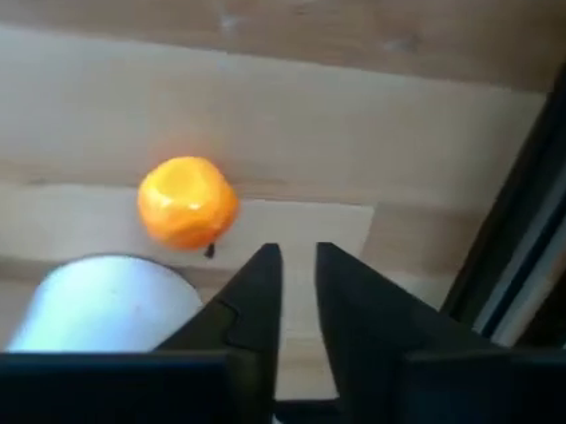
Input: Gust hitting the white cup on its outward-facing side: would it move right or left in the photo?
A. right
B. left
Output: A
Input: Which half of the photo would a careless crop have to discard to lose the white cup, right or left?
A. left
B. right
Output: A
